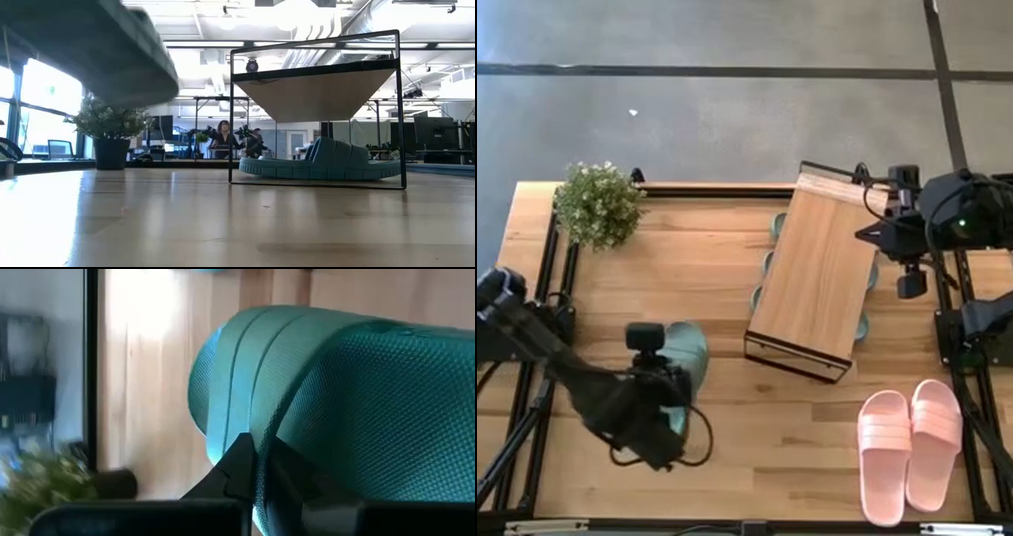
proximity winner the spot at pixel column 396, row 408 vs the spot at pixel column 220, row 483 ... spot at pixel column 220, row 483
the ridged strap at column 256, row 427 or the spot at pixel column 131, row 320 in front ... ridged strap at column 256, row 427
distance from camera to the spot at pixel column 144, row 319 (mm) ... 422
